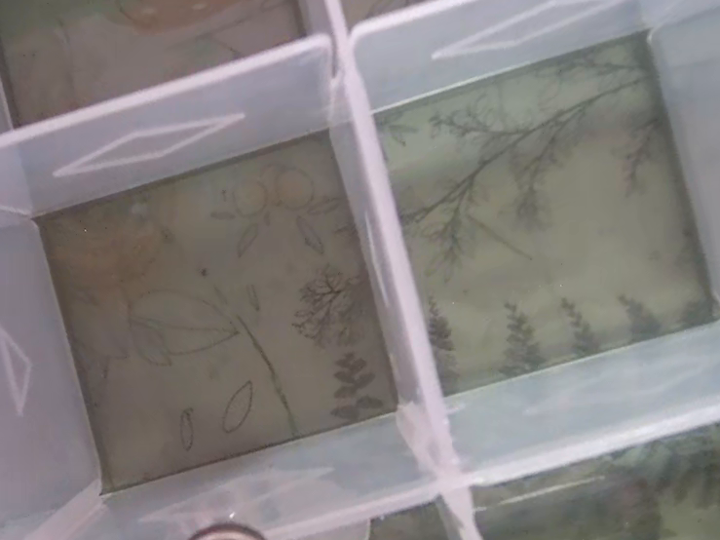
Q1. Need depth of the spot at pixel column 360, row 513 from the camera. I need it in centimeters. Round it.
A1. 9 cm

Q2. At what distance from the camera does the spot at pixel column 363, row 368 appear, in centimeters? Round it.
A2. 15 cm

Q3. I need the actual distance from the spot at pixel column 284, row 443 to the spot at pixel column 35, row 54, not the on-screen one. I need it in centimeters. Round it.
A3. 10 cm

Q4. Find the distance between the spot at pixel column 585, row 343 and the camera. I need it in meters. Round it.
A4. 0.16 m

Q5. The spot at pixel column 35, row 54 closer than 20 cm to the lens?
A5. Yes

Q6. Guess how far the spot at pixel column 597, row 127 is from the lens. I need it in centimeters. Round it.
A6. 16 cm

